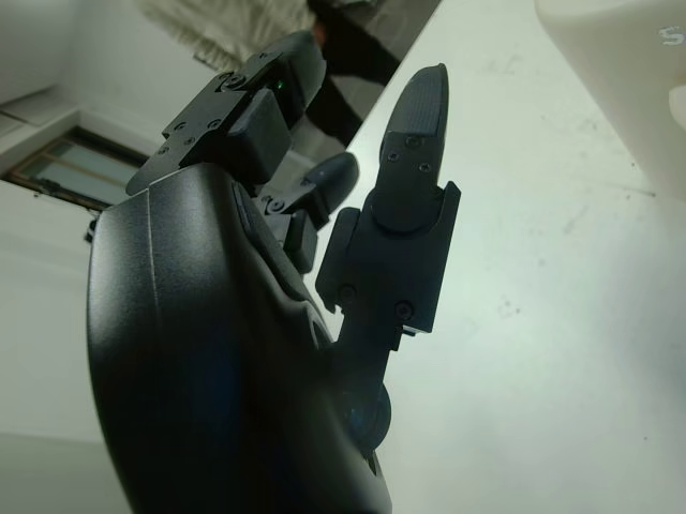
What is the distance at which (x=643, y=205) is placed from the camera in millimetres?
163

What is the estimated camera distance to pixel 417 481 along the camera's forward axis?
22.8 cm

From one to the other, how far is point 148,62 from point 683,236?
381.9cm

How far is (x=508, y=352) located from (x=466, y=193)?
0.124 metres

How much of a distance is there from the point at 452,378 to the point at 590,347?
88mm

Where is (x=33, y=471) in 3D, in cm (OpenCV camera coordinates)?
(-100.7, 74.9, 101.7)

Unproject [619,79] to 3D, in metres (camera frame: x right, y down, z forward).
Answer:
(0.085, -0.050, 0.092)

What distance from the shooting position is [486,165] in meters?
0.249

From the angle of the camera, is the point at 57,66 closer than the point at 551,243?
No

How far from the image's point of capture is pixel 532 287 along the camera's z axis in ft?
0.654

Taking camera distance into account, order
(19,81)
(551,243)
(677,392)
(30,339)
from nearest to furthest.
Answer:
1. (677,392)
2. (551,243)
3. (30,339)
4. (19,81)

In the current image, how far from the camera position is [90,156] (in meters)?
3.294

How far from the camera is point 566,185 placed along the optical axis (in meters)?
0.198

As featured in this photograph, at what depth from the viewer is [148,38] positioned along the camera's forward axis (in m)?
2.818

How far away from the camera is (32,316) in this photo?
5.029ft

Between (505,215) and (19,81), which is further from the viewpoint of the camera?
(19,81)

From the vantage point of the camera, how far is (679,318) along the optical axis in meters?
0.142

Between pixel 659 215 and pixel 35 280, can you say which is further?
pixel 35 280

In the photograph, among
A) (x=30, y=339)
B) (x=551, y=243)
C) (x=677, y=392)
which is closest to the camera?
(x=677, y=392)

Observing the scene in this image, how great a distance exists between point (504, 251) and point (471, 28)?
0.750 feet

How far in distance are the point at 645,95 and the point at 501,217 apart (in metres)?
0.140

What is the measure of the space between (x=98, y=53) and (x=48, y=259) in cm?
220.3

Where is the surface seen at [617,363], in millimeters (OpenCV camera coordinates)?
(142, 58, 157)
